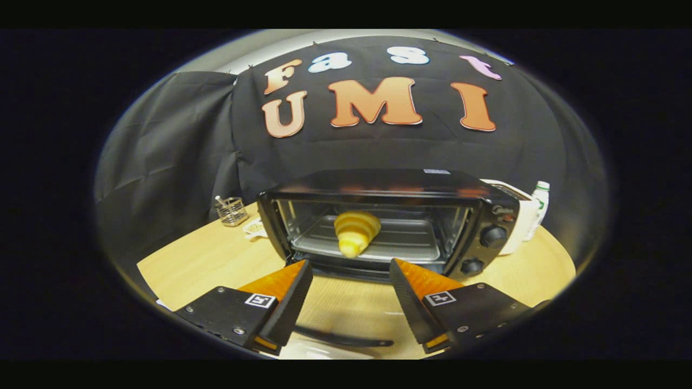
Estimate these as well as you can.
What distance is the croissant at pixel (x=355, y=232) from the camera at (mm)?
259 millimetres

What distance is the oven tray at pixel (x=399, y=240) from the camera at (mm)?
288 millimetres

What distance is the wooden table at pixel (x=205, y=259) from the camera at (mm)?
322 millimetres

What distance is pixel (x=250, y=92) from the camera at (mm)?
737 millimetres

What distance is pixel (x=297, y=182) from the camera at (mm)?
295 millimetres

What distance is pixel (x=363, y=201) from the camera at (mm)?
205 millimetres

